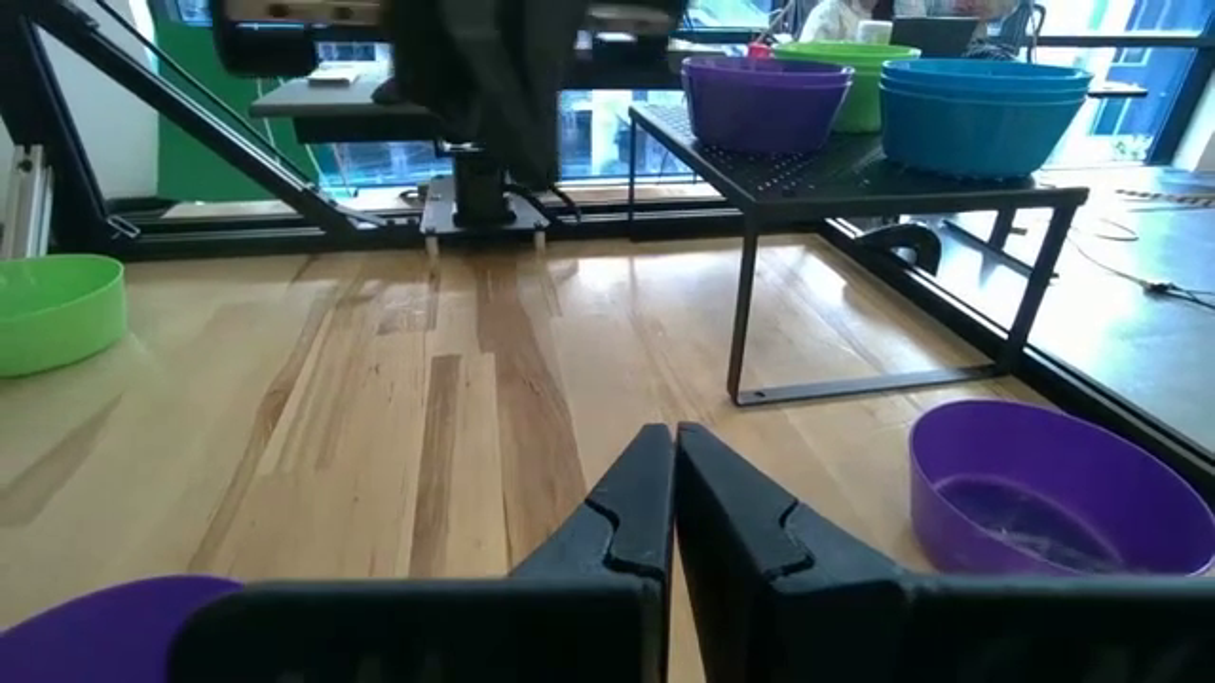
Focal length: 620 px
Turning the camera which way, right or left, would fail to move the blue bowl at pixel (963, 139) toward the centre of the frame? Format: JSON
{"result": "left"}
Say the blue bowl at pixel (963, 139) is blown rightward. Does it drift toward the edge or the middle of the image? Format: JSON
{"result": "the edge"}
